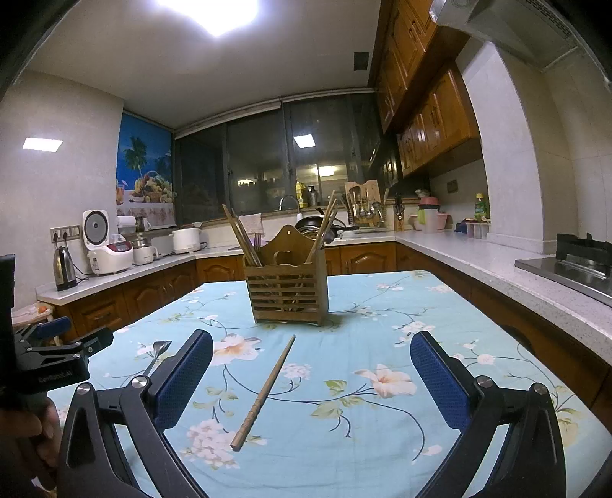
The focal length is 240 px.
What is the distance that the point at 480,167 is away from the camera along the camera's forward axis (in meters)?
1.046

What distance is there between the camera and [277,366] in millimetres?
297

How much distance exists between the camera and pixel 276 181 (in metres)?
2.132

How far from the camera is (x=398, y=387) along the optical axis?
0.723 ft

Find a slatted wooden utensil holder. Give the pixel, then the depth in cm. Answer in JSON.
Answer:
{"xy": [287, 285], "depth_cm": 42.0}

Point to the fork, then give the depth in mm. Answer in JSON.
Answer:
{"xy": [157, 354], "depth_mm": 322}

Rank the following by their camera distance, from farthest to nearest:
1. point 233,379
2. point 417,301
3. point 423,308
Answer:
point 417,301, point 423,308, point 233,379

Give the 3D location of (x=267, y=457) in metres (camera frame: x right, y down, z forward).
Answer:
(-0.036, 0.164, 0.147)

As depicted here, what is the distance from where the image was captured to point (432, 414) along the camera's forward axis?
0.168 m

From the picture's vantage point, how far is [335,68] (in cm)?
152.1

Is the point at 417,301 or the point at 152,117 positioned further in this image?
the point at 152,117

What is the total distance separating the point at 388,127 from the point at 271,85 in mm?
1145

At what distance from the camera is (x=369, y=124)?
1.920 meters

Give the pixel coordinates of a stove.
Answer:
[574, 264]

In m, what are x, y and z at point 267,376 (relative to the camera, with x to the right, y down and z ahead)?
(-0.055, 0.144, 0.273)

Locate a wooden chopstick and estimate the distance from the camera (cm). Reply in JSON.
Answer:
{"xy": [265, 388], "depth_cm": 24.7}

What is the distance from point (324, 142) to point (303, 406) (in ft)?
7.270

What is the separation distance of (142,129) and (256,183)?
139.0 cm

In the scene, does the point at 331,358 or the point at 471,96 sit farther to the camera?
the point at 471,96

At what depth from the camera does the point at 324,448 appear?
0.156 m

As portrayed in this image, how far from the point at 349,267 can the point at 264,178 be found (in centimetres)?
128.4
